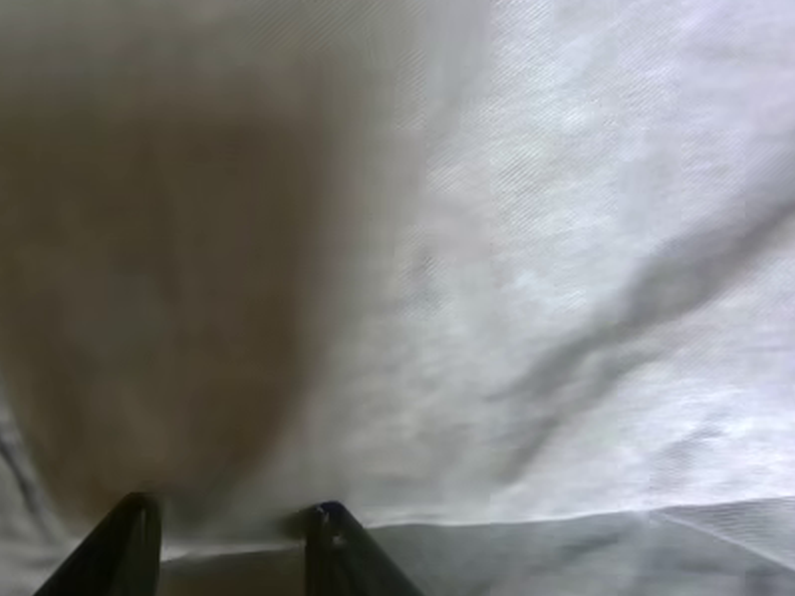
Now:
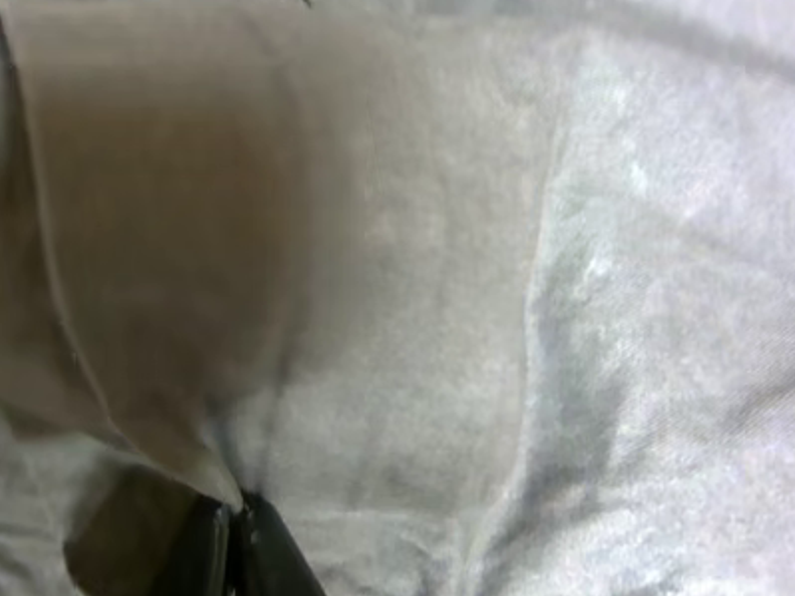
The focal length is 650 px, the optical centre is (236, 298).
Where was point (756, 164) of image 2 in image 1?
out of view
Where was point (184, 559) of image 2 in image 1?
on the gripper
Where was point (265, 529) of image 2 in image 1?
on the gripper
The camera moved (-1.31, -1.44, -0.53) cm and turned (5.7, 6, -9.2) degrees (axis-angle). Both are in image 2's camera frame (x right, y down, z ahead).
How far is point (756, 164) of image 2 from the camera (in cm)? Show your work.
Same point in image 1: out of view, so can't triangulate
Estimated depth ≈ 12.7 cm
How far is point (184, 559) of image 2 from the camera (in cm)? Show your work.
Same point in image 1: it moves with the camera, so can't triangulate
Estimated depth ≈ 7.2 cm
